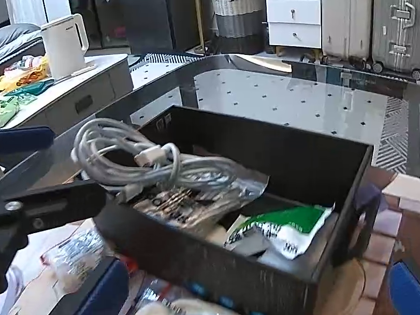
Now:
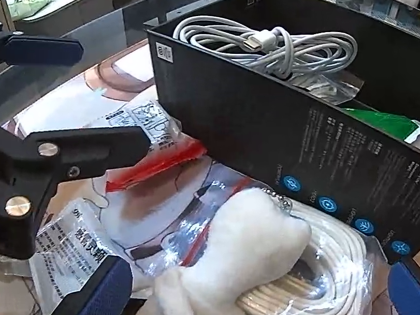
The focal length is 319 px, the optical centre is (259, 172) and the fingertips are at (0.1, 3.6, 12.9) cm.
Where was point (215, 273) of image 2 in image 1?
out of view
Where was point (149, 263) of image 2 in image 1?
out of view
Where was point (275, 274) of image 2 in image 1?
out of view
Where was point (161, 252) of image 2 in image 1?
out of view
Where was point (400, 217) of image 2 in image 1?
[277, 310]
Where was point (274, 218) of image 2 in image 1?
out of view
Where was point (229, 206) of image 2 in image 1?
out of view
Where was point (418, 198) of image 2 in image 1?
[279, 295]
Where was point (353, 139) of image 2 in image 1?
[215, 257]
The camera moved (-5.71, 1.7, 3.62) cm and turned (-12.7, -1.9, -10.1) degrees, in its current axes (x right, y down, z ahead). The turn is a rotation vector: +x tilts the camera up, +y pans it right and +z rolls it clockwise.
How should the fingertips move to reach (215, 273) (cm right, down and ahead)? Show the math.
In image 1: out of view, so can't triangulate
Depth by eye ≈ 11.5 cm
Right of the camera ≈ -1.7 cm
Down from the camera ≈ 3.8 cm
From the fingertips = (right, down, depth) - fingertips = (-1.7, 3.8, 11.5) - (0.1, 3.6, 12.9) = (-1.8, 0.2, -1.4) cm
If I closed now, would that point be between the fingertips? yes
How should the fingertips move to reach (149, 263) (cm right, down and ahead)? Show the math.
In image 1: out of view, so can't triangulate
Depth by eye ≈ 14.9 cm
Right of the camera ≈ -5.6 cm
Down from the camera ≈ 4.5 cm
From the fingertips = (right, down, depth) - fingertips = (-5.6, 4.5, 14.9) - (0.1, 3.6, 12.9) = (-5.7, 0.9, 2.0) cm
If I closed now, would that point be between the fingertips? no
